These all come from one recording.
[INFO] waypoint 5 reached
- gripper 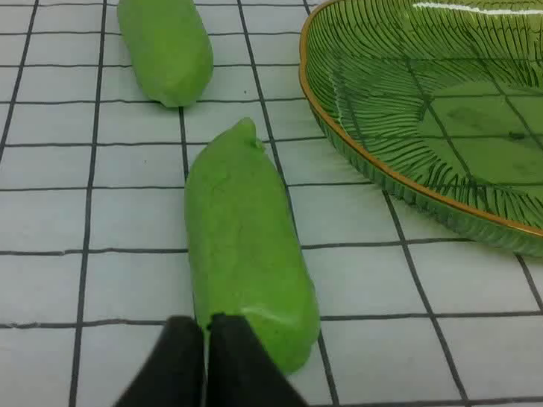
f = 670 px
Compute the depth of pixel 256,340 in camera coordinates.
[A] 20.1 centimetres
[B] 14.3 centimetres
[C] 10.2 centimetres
C
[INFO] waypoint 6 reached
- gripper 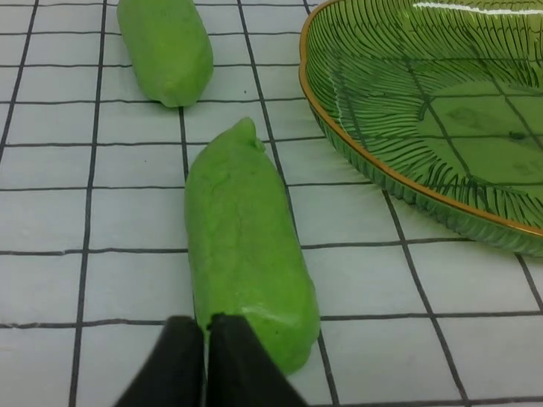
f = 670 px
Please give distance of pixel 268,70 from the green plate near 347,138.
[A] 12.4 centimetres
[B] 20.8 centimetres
A
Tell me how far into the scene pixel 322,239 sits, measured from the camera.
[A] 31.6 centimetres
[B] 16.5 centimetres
A
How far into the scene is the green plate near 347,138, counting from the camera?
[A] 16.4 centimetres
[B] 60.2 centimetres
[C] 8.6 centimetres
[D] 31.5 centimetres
D
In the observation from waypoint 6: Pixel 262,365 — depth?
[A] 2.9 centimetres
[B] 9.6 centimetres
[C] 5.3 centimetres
B
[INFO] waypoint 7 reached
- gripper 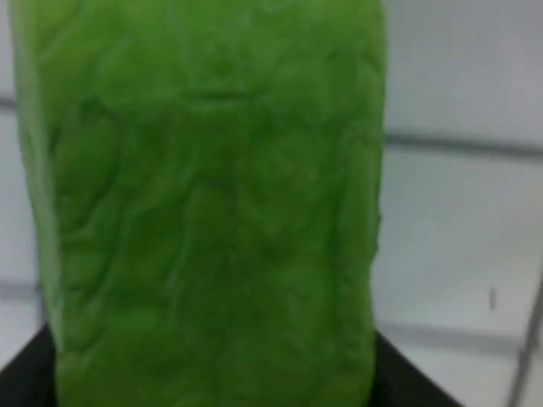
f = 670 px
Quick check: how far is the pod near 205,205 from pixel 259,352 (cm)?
1.9 centimetres
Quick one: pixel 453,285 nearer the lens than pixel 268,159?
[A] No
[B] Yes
A
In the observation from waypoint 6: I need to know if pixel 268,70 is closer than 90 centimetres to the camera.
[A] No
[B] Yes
B
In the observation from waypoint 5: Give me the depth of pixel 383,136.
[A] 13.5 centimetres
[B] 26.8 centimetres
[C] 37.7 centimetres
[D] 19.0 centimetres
C
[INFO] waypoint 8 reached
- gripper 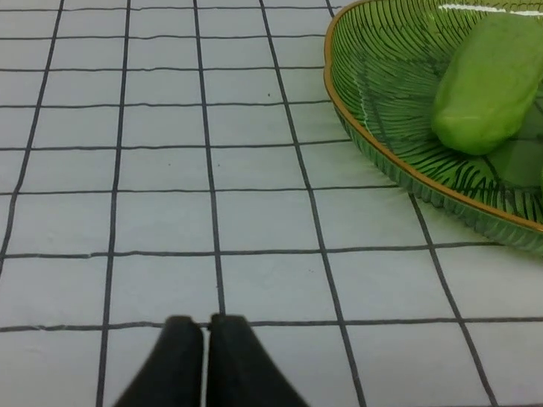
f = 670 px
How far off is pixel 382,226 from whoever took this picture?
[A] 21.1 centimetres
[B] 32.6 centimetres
B
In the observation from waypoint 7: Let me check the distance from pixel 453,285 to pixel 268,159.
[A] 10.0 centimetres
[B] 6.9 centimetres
B
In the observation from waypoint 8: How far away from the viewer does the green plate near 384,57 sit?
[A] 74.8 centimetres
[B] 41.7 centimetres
B
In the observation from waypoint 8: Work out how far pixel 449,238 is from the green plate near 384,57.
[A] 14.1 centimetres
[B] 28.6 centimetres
A
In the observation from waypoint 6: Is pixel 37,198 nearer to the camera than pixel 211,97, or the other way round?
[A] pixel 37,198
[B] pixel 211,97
A
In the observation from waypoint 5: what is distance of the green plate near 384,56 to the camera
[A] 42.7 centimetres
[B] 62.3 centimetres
A
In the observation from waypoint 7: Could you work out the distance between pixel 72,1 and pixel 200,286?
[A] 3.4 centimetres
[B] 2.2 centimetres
A
